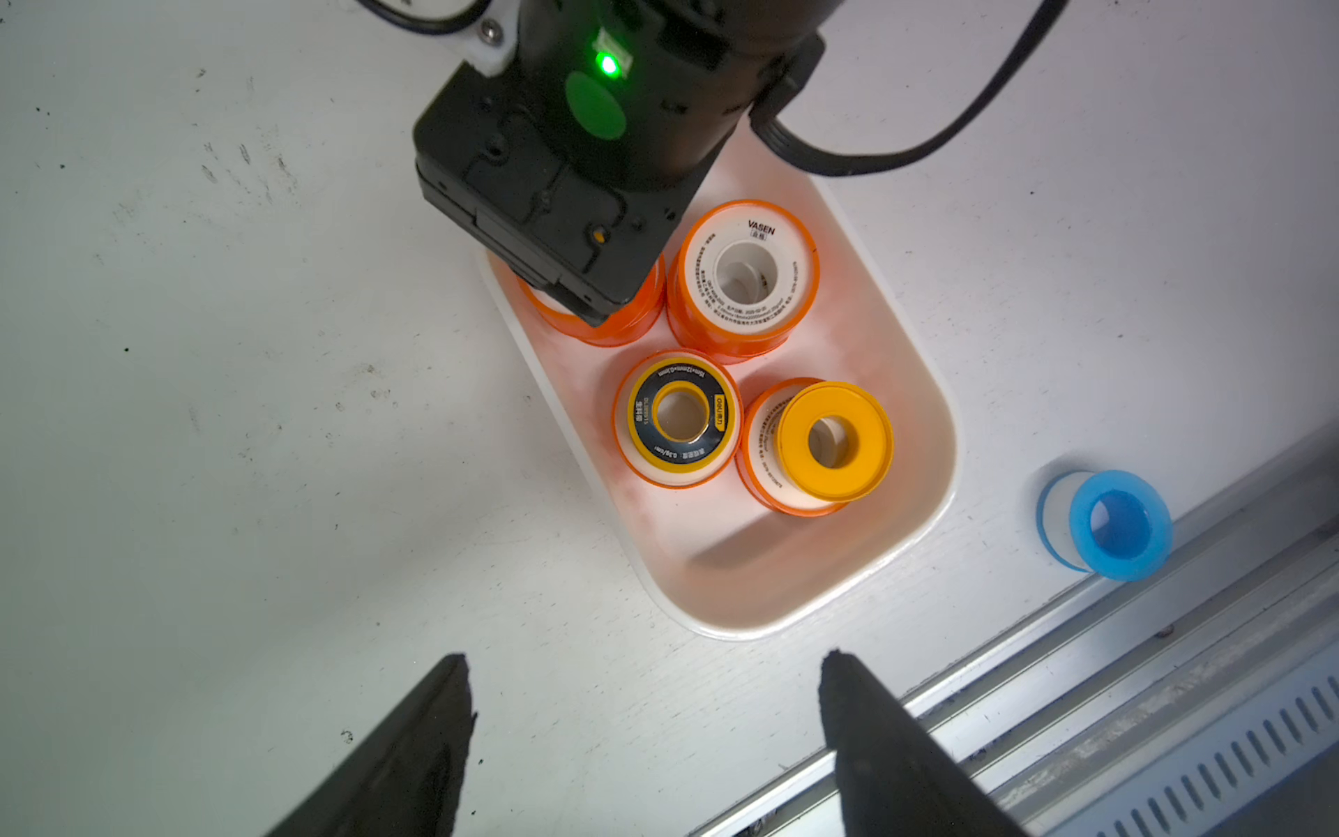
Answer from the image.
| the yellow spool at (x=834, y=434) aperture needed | 5.7 cm |
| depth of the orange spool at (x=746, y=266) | 24.8 cm |
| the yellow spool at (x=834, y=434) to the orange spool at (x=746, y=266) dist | 9.5 cm |
